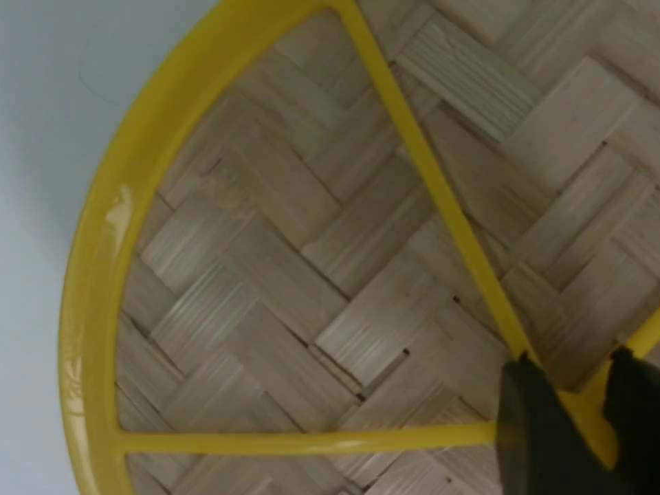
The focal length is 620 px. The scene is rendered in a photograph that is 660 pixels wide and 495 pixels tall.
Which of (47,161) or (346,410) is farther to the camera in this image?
(47,161)

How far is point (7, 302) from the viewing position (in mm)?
162

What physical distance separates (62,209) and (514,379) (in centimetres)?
11.9

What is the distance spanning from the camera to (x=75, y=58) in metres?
0.159

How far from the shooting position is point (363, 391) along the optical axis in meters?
0.126

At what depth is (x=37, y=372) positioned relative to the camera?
0.538 ft

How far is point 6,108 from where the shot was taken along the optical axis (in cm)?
15.9

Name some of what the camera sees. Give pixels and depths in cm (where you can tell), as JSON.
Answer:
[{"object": "yellow hub", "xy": [586, 405], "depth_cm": 12.3}, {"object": "lid", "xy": [289, 275]}]

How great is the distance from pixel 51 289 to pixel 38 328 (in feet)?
0.037

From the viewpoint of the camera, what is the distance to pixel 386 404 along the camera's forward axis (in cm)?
12.6

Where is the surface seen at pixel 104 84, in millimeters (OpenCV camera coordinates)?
(-58, -42, 159)

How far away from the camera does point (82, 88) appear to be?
16.0 cm

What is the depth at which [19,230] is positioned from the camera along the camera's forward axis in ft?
0.528

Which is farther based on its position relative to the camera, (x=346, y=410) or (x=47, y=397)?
(x=47, y=397)

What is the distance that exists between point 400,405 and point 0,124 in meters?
0.122

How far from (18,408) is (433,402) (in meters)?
0.112

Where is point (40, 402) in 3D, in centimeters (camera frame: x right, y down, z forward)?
(-7.7, 4.1, 16.5)
